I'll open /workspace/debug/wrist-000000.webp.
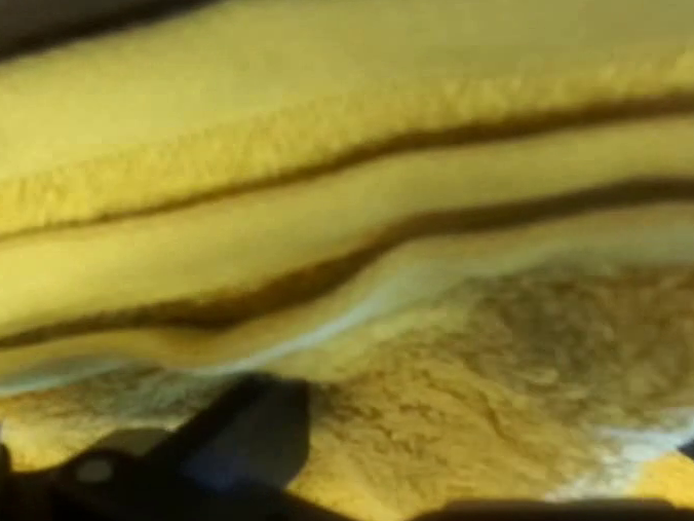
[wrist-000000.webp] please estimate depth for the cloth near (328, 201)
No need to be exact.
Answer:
4 in
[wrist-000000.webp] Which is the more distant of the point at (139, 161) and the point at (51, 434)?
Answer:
The point at (51, 434)
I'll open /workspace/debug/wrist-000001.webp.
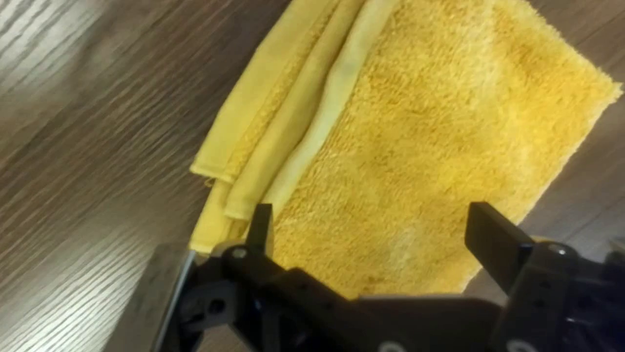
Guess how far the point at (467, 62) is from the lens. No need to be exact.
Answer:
6 in
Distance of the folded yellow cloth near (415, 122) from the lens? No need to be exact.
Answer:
7 in
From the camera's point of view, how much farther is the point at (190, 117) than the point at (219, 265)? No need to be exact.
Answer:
2 in
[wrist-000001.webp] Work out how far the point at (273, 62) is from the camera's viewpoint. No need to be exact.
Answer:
6 in
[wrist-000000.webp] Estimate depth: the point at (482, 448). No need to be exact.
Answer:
5 in
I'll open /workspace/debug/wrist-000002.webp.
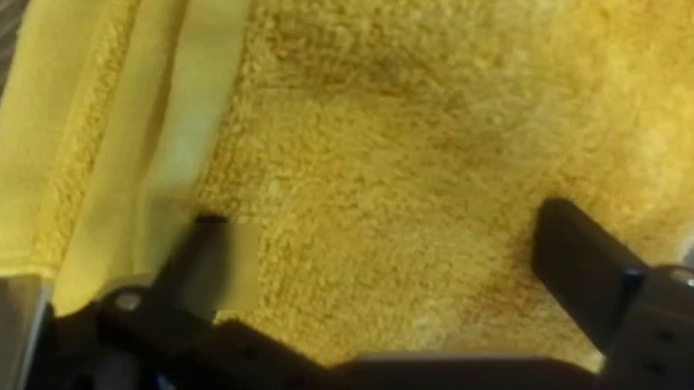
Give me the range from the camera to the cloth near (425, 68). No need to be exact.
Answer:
5 in
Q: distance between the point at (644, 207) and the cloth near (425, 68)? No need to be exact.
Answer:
3 in
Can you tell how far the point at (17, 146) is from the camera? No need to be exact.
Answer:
5 in
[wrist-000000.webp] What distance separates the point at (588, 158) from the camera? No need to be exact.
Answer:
4 in
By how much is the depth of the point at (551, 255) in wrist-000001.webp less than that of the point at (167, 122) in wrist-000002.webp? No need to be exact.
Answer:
1 in
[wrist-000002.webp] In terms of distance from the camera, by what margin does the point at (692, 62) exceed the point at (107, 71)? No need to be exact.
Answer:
1 in
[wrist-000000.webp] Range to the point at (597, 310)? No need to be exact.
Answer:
5 in
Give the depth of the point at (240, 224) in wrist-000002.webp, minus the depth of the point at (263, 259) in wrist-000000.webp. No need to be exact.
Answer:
1 in
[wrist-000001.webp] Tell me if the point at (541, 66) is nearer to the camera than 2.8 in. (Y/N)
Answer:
N
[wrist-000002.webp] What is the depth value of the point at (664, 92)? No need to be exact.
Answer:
6 in
